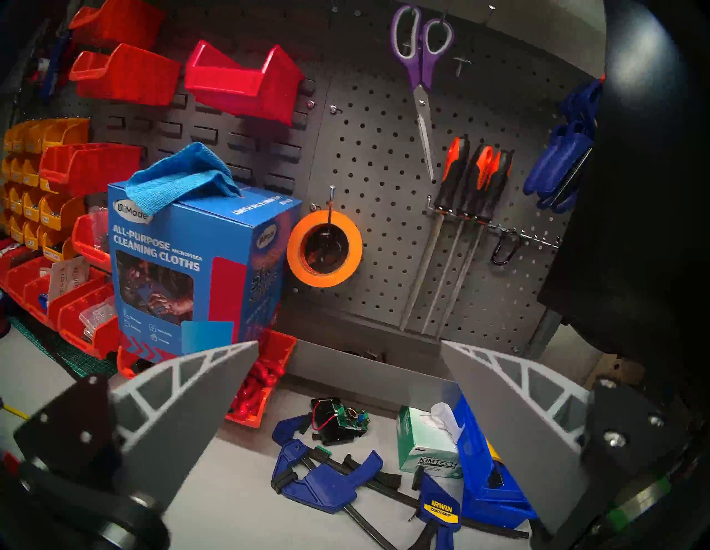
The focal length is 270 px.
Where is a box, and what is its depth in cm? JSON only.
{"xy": [427, 445], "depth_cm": 42.9}
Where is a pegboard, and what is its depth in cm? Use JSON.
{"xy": [363, 149], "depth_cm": 40.7}
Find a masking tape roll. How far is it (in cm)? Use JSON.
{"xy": [314, 220], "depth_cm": 40.8}
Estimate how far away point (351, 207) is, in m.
0.43
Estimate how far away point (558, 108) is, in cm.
34.9
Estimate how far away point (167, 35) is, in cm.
36.8
